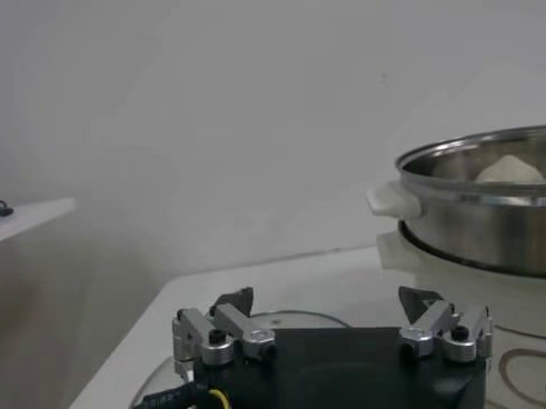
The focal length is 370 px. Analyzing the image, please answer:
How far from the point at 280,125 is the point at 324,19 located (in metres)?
0.197

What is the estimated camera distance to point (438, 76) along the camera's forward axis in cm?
63.3

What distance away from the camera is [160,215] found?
754 mm

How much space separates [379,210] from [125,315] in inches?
26.76

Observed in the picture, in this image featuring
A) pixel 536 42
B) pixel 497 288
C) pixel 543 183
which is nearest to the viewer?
pixel 543 183

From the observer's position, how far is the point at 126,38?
0.674 m

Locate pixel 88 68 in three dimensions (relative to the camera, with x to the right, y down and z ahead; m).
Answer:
(-0.333, -0.247, 0.695)

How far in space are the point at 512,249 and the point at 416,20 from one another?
1.669ft

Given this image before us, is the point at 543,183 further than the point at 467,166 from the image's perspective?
No

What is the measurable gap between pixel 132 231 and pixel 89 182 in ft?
0.409

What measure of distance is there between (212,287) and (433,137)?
499mm

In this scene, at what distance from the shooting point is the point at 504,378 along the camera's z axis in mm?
289

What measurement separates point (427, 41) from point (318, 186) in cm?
32.4

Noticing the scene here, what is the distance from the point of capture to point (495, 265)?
0.270 m

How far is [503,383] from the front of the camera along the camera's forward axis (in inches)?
11.48

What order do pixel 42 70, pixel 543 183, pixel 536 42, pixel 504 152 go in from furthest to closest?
pixel 42 70 > pixel 536 42 > pixel 504 152 > pixel 543 183

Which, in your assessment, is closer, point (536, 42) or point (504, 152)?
point (504, 152)

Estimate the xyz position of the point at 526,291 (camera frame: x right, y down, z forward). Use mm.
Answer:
(194, 67, 259)

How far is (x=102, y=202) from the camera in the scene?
0.759 meters

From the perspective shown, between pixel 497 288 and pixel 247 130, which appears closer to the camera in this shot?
pixel 497 288

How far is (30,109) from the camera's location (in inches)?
28.55

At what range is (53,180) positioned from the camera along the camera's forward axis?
756 millimetres

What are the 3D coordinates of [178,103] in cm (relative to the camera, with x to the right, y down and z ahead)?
(-17.2, -18.6, 69.5)
